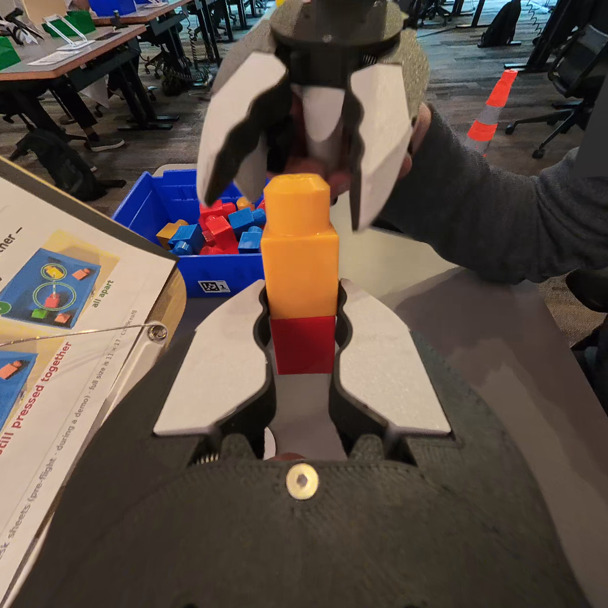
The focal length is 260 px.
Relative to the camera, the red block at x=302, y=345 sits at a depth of 13 centimetres.
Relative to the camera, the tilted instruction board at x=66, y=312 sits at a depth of 15 centimetres.
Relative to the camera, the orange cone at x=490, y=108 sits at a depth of 108 centimetres.
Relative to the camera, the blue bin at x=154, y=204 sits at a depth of 46 centimetres.
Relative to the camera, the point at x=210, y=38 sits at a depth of 341 centimetres.
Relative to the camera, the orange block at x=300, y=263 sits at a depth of 10 centimetres.
